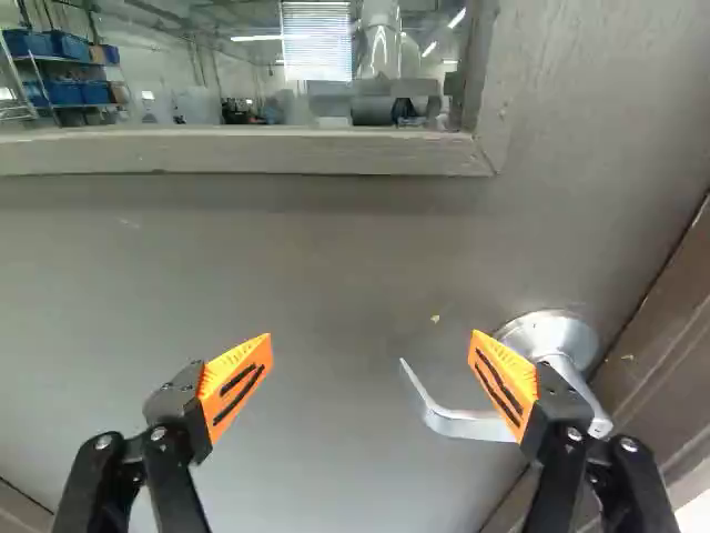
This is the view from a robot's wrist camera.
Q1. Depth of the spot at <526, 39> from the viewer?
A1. 12.6 cm.

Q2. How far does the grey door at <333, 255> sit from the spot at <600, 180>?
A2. 17.5 cm.

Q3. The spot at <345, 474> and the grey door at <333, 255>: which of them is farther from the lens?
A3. The spot at <345, 474>.

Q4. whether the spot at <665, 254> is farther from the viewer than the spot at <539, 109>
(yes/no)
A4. Yes.

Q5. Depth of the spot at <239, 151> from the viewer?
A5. 15.3 cm.

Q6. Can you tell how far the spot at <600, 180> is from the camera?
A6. 15.9 cm.

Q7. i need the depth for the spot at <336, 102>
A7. 14.8 cm.

